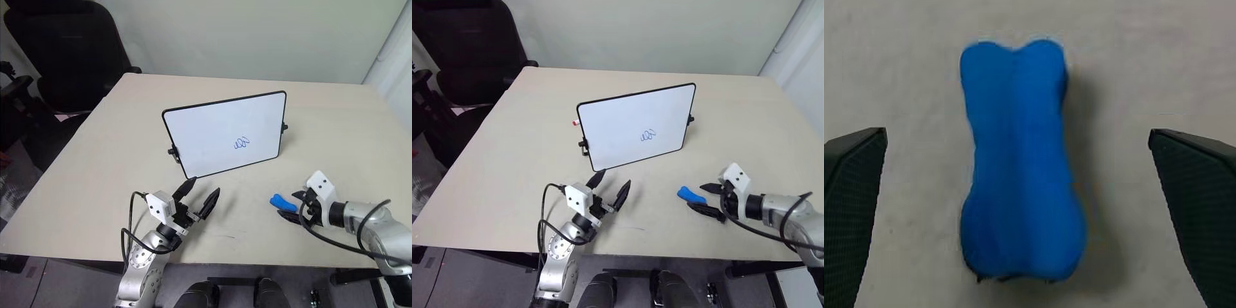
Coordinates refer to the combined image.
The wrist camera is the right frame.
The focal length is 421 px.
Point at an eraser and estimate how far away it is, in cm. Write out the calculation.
Position in the image: (1019, 162)
Edge pixels: (1022, 46), (1024, 276)
Span in pixels = √((1024 - 1022)² + (276 - 46)²) = 230 px
Real span ≈ 7.1 cm
Depth = focal length · real span / span in pixels = 421 · 7.1 / 230 = 13.0 cm
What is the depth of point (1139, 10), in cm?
16.0
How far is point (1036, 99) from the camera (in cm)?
13.0
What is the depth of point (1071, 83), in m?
0.151
